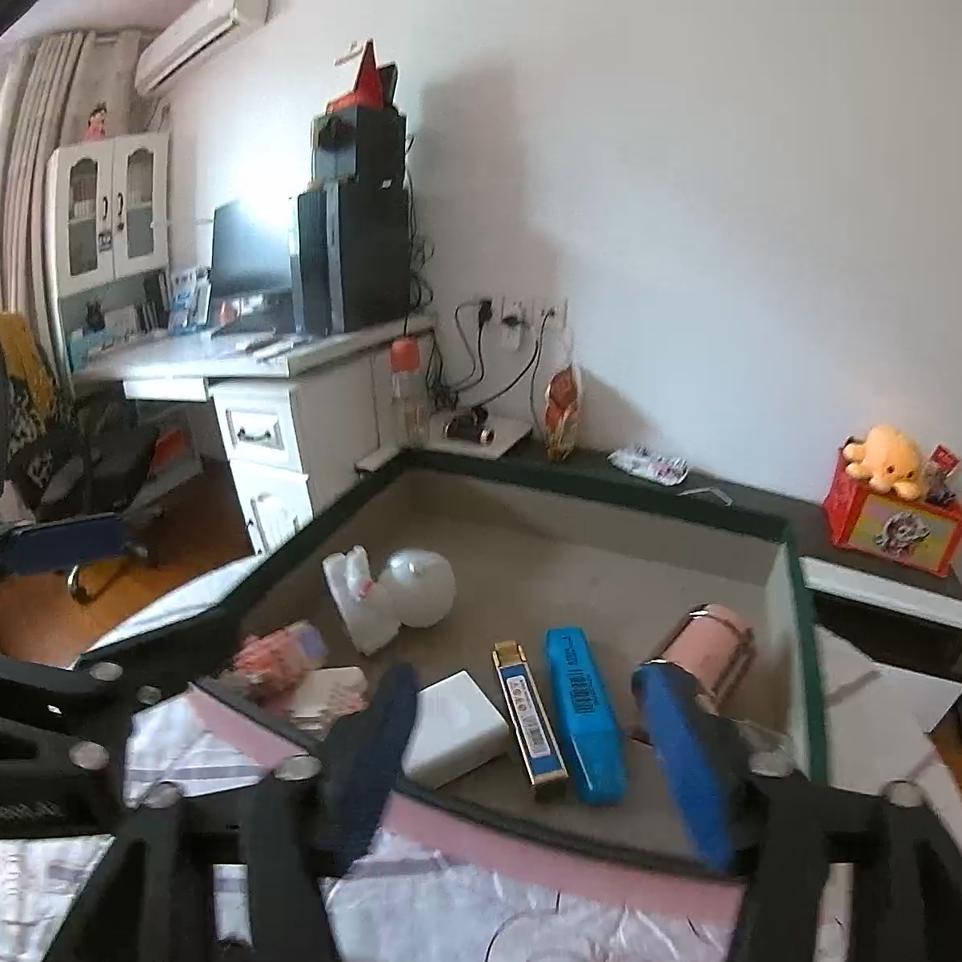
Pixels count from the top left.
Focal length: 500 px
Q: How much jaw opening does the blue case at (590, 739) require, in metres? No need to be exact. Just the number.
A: 0.03
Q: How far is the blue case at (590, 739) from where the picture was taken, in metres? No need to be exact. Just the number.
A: 0.20
